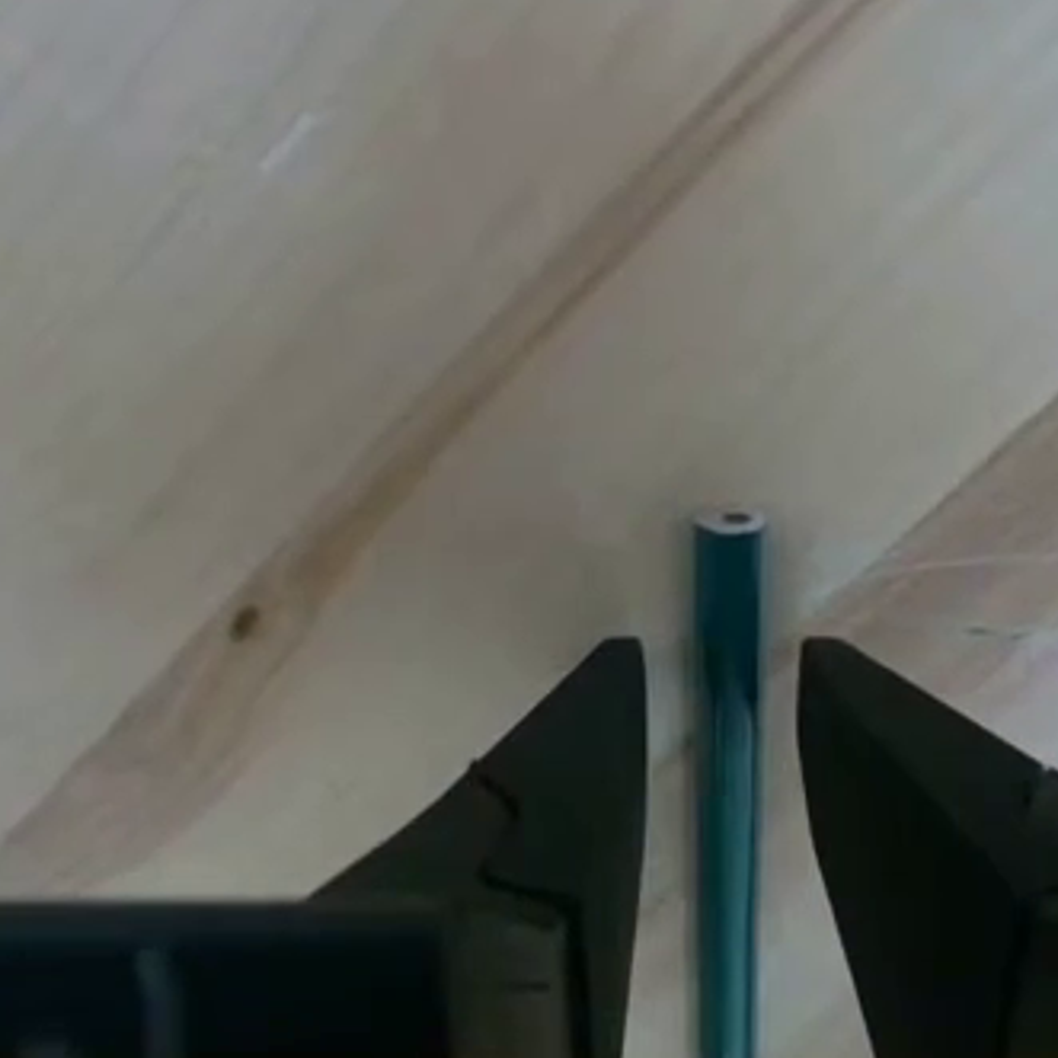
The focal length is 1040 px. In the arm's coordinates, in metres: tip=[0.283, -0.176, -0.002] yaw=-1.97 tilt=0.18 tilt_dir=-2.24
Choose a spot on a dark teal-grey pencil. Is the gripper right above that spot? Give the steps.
Dark teal-grey pencil: pixel (727, 618)
Going straight down, the gripper lands at: (710, 649)
Error right in the image ≈ 0.002 m
Error up in the image ≈ 0.004 m
Image right, in the arm's axes = (cos(yaw), sin(yaw)) = (cos(-1.97), sin(-1.97)) = (-0.389, -0.921)
Image up, in the arm's axes = (-sin(yaw), cos(yaw)) = (0.921, -0.389)
Move = error right × image right + error up × image up = 0.002 × (-0.389, -0.921) + 0.004 × (0.921, -0.389) = (0.003, -0.003) m
Goal = tip + move = (0.283, -0.176) + (0.003, -0.003) = (0.286, -0.179) m
Length of the move = √(0.003² + (-0.003)²) = 0.004 m
Lined up (within 0.02 m)? 0.004 < 0.02, so yes
